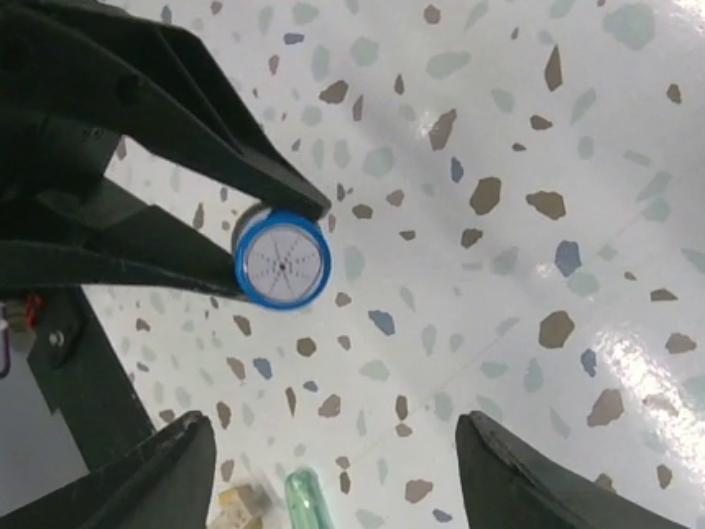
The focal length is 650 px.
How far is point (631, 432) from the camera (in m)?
0.277
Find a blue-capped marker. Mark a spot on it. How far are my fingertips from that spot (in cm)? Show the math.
Where the fingertips would meet: pixel (333, 419), depth ≈ 14.9 cm
Blue-capped marker: pixel (281, 248), depth ≈ 18.0 cm
Ahead = object depth − fingertip depth = 18.0 − 14.9 = 3.1 cm
Right of the fingertips ≈ -1.5 cm
Down from the fingertips ≈ -4.4 cm
Total distance = √(ahead² + right² + down²) = √(3.1² + (-1.5)² + (-4.4)²) = 5.6 cm
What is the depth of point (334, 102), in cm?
35.7
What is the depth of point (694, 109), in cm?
24.6
